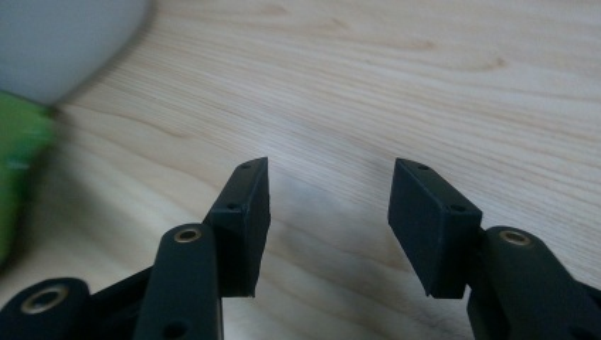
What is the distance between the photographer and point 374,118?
0.138 metres

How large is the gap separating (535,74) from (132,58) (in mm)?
206

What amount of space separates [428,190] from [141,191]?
0.115 metres

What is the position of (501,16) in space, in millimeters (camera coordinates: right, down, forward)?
(105, -80, 160)

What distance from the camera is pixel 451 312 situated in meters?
0.100

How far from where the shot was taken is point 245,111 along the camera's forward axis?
0.147m

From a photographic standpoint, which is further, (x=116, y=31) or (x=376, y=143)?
(x=116, y=31)

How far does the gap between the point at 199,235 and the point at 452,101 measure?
0.124m

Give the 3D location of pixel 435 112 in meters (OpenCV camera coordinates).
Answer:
(0.060, -0.025, 0.136)

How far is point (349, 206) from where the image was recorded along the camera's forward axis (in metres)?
0.120

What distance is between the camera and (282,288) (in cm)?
10.8

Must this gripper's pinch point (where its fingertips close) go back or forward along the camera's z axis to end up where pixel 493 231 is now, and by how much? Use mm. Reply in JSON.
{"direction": "back", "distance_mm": 43}

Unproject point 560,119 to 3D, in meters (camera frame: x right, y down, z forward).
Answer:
(0.110, -0.021, 0.129)

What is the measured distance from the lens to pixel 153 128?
0.148 meters

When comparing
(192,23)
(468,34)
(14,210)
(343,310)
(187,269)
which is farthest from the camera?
(192,23)

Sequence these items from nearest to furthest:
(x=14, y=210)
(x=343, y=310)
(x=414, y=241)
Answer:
1. (x=414, y=241)
2. (x=343, y=310)
3. (x=14, y=210)

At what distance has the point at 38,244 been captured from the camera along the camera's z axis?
0.412 ft

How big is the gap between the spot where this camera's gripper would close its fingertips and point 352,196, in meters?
0.016

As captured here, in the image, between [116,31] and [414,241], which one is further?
[116,31]

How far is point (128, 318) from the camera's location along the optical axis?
0.201ft

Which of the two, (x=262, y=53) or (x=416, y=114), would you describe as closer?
(x=416, y=114)

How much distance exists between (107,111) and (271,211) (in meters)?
0.104

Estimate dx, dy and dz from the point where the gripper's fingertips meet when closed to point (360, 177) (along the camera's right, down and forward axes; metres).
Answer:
(0.016, -0.003, 0.013)

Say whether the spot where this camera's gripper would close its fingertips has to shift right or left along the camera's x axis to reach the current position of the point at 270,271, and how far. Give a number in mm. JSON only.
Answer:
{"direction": "left", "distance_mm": 20}

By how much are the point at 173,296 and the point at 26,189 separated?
0.134 metres

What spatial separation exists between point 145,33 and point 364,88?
0.442 feet

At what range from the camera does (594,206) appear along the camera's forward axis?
0.111 m
